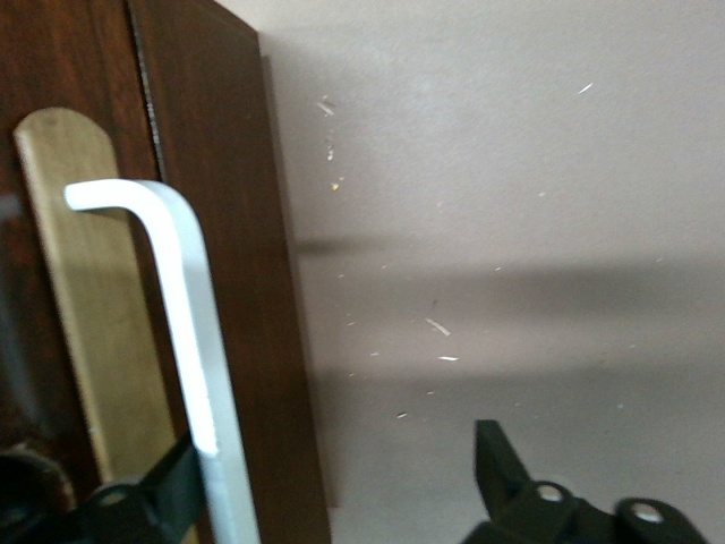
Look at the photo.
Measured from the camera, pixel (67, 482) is 11.3 centimetres away.
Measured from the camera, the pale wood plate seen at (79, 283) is 11.6 centimetres away.
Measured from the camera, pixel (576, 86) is 22.1 centimetres away.
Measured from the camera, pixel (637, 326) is 23.9 centimetres away.
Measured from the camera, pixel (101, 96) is 13.4 centimetres away.
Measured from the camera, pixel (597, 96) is 22.0 centimetres away.
